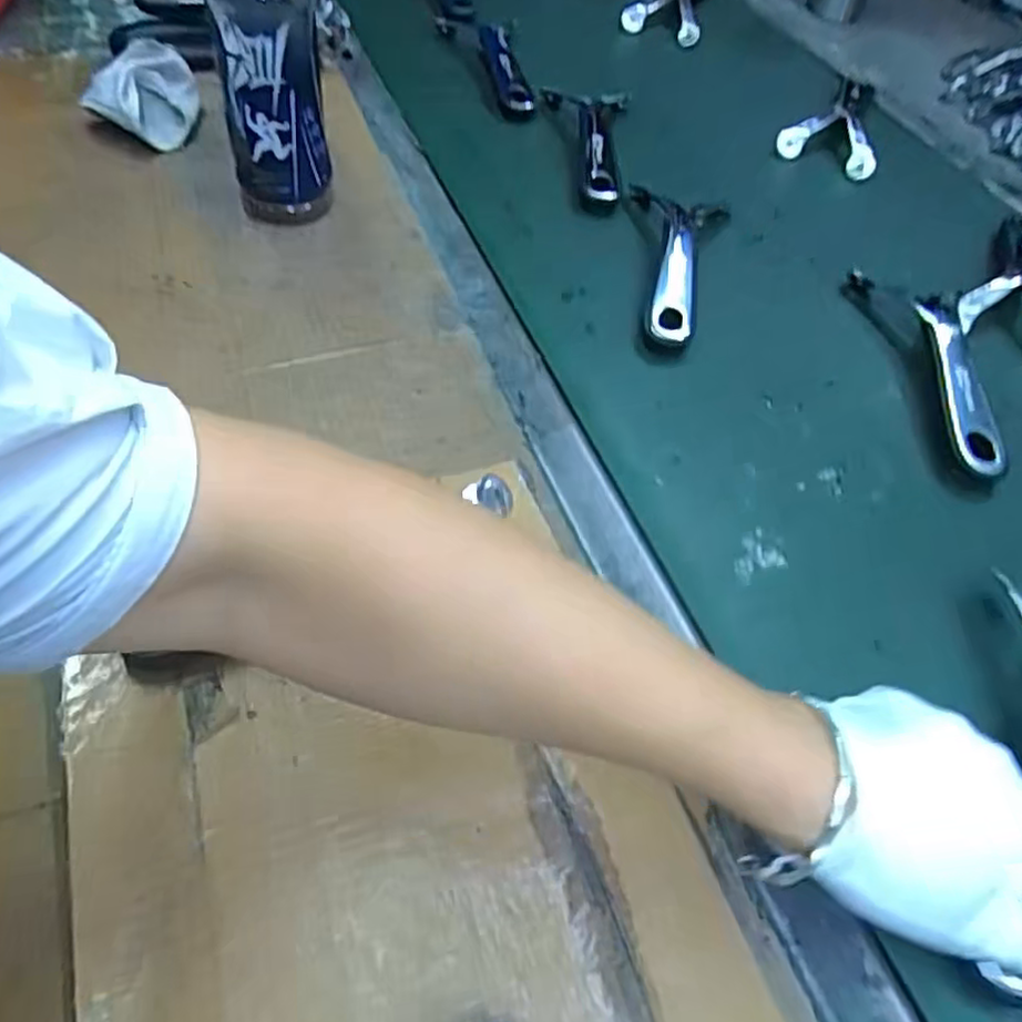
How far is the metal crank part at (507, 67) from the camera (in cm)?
71.8
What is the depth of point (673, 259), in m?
0.534
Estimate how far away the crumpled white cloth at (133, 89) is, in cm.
60.8
